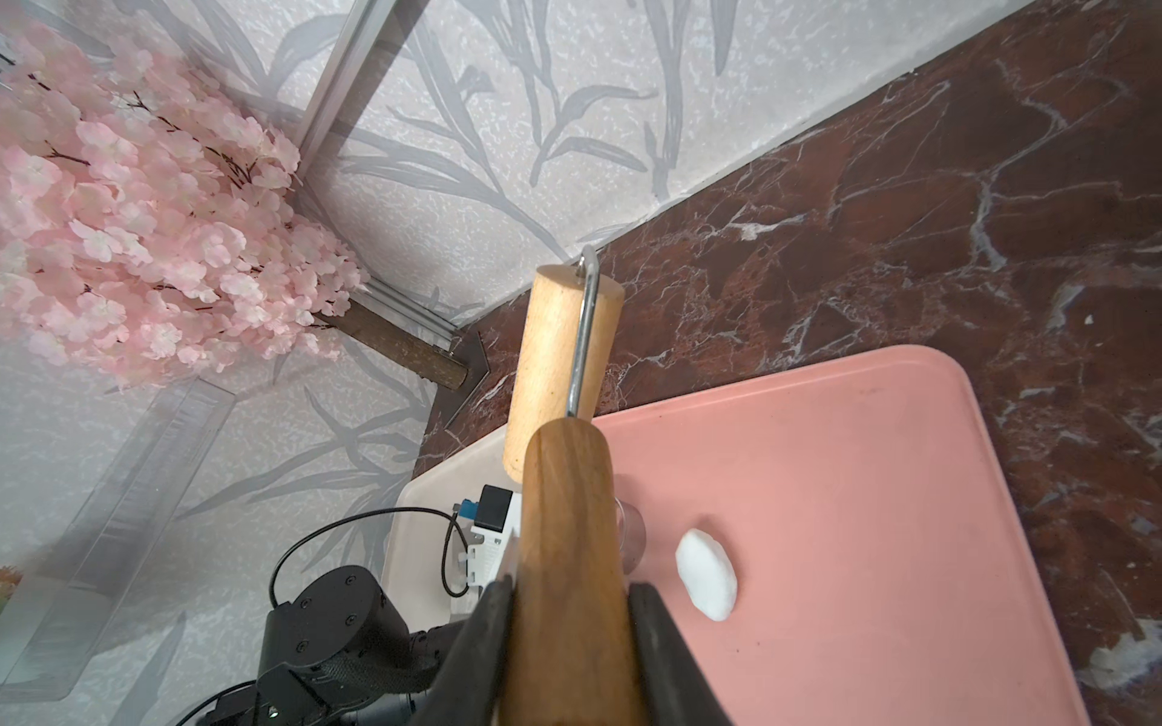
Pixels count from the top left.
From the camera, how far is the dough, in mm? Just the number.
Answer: 315
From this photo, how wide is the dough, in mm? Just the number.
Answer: 39
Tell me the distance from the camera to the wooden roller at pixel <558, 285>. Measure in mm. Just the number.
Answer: 149
